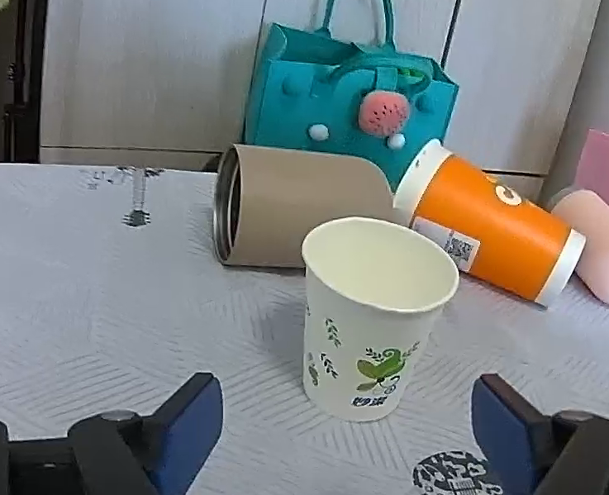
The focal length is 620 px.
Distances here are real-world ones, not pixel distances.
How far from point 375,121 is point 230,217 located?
494 mm

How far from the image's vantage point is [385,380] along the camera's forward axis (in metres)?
0.277

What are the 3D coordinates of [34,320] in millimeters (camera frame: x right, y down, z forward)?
(-146, 39, 309)

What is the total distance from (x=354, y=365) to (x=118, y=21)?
32.12 inches

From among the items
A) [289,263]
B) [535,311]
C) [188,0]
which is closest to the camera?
[289,263]

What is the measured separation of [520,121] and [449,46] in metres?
0.256

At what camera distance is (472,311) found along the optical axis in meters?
0.407

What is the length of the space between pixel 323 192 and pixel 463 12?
2.775 feet

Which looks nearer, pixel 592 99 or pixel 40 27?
pixel 40 27

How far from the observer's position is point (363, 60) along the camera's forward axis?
2.918 ft

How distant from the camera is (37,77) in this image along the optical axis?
0.880 m

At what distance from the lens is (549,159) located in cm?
131.0

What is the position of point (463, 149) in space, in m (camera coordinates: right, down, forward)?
(0.324, -0.200, 1.225)

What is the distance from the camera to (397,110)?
0.860 meters

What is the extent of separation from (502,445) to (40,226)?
355 mm

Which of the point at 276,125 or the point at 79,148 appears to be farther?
the point at 79,148

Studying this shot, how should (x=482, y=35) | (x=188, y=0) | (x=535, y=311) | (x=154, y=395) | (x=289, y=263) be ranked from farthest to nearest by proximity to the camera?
(x=482, y=35) > (x=188, y=0) > (x=535, y=311) > (x=289, y=263) > (x=154, y=395)

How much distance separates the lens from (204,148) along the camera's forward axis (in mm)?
1052

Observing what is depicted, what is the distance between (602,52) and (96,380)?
126.8 centimetres

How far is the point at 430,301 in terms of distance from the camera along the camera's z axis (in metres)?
0.272

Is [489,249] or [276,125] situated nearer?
[489,249]

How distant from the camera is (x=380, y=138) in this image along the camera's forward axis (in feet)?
2.996

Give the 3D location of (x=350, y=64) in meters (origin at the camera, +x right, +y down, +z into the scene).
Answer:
(0.067, -0.271, 0.882)
